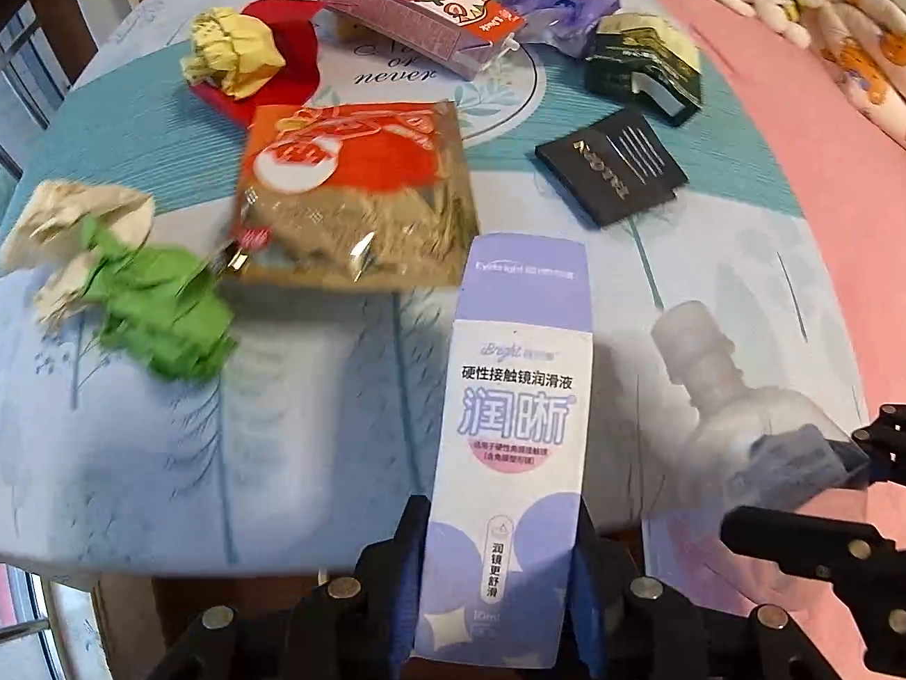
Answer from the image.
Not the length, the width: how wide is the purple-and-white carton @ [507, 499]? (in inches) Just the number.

1.2

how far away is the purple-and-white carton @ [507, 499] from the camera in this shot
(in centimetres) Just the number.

9.0

